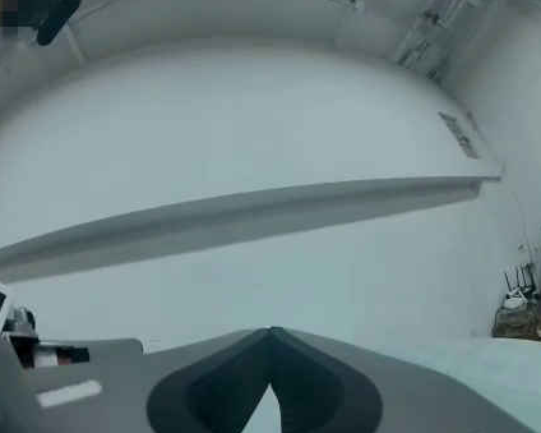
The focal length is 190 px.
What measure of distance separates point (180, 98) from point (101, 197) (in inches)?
26.45

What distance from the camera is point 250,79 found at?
3.609ft

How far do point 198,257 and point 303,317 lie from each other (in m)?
0.534

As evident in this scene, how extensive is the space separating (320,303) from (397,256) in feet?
1.766

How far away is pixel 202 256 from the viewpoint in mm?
818

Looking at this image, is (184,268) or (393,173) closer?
(184,268)

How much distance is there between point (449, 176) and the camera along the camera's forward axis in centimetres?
107.2

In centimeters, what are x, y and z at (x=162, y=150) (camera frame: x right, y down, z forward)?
(-49.2, -31.3, 81.3)

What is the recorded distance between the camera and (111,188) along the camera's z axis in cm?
71.1

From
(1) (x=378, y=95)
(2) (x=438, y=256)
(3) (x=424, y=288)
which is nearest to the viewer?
(3) (x=424, y=288)

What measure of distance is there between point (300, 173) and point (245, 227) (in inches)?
13.97

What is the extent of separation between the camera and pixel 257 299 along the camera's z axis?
30.33 inches

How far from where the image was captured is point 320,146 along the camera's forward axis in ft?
3.080

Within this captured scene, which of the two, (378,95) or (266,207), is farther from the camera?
(378,95)

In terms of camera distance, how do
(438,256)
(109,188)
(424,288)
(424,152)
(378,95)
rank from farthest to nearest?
1. (378,95)
2. (424,152)
3. (438,256)
4. (424,288)
5. (109,188)

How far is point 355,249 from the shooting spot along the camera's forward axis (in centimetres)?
92.8

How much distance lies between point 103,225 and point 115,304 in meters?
0.354

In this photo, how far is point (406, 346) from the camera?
2.427ft

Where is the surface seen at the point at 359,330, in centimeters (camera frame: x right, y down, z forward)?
(41.8, 52.5, 75.8)

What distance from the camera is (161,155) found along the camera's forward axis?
801 millimetres

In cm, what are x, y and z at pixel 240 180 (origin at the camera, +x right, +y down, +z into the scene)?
(-12.4, -14.9, 79.6)

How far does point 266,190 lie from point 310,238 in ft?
1.056

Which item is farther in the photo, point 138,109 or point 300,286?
point 138,109
